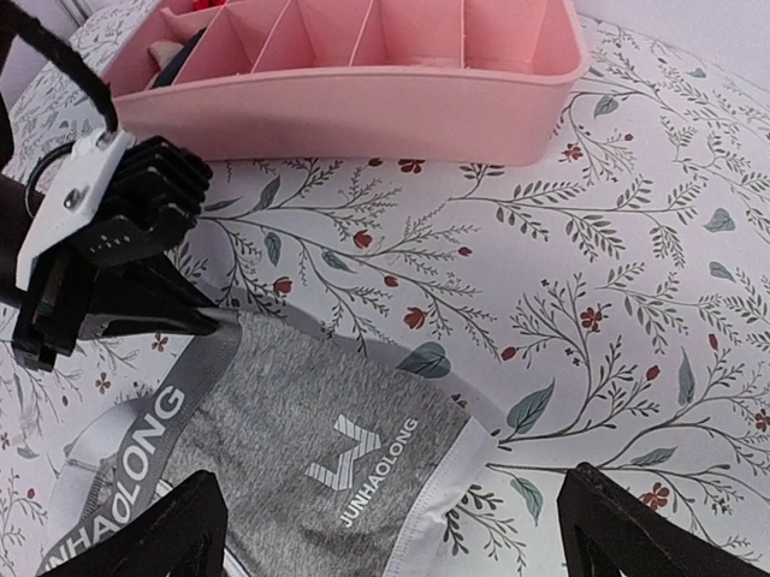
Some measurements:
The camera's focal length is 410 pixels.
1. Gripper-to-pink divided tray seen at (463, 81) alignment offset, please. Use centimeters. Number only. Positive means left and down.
[-3.5, -10.0]
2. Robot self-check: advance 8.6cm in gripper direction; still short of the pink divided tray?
Yes
